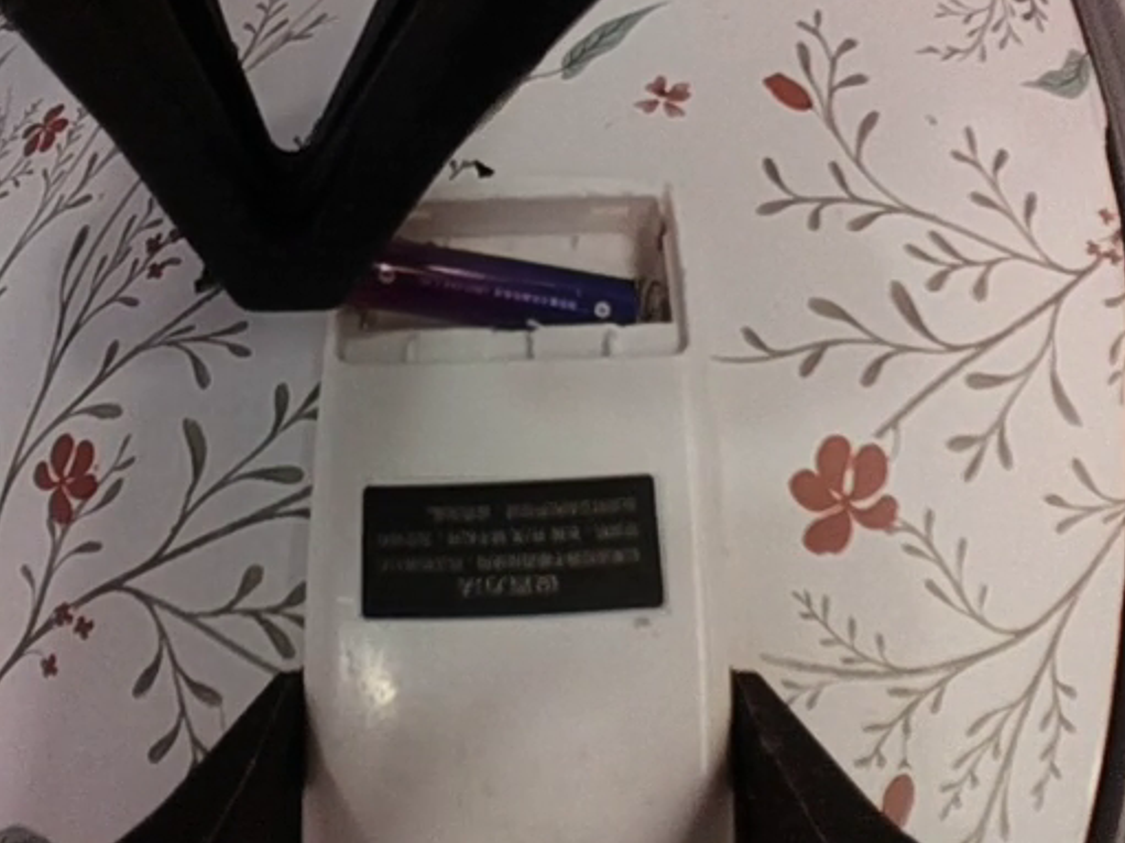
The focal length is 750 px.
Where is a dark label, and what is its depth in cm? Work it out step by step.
Location: (527, 549)
Edge pixels: (363, 554), (656, 542)
Apparent size = √((656 - 363)² + (554 - 542)²) = 293 px
True size ≈ 3.6 cm
Depth = focal length × true size / apparent size = 750 × 3.6 / 293 = 9.2 cm
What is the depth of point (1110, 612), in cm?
9.3
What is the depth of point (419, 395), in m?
0.099
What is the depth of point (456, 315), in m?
0.107
